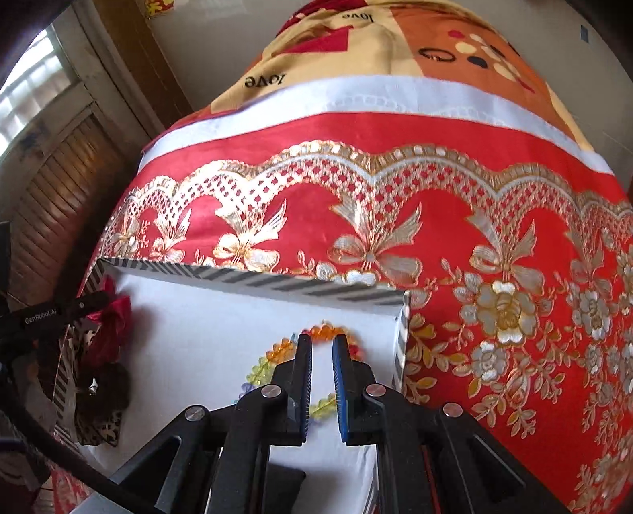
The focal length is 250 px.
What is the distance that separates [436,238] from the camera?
16.9 cm

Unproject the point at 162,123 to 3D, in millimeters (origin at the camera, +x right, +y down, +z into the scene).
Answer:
(-397, -359, 488)

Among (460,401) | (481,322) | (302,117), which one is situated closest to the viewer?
(460,401)

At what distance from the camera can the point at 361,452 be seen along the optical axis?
0.10 metres

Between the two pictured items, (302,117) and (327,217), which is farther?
(302,117)

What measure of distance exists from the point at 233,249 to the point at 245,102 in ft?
0.63

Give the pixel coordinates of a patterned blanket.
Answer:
(375, 46)

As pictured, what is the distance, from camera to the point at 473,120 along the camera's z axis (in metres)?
0.17

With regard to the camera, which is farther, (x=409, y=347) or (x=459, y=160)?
(x=459, y=160)

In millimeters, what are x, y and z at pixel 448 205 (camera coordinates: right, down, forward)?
(102, -42, 171)

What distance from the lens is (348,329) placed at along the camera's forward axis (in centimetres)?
14.7

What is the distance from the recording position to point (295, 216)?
0.652 feet

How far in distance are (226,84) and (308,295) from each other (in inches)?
24.51

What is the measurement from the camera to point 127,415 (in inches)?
5.43

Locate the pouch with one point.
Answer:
[114,320]

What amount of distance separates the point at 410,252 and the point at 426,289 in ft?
0.10

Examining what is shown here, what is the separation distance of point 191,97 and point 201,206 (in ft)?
1.80

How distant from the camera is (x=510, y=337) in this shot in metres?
0.12

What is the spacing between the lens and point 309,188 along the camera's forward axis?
0.648ft
